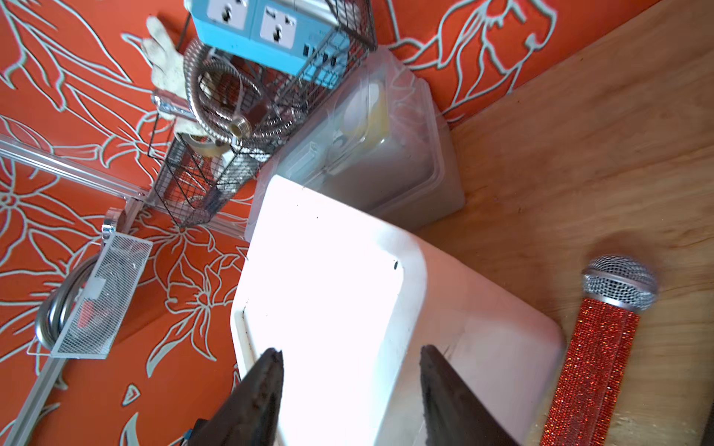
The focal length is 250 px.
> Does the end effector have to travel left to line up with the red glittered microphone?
No
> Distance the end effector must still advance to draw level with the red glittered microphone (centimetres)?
12.5 cm
